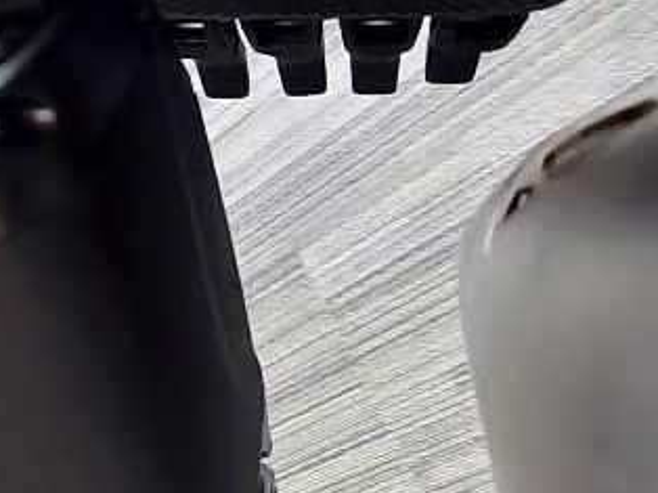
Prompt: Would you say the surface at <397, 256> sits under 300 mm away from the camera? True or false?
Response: False

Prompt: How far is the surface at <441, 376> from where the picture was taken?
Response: About 638 mm.

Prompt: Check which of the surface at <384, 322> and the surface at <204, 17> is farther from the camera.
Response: the surface at <384, 322>

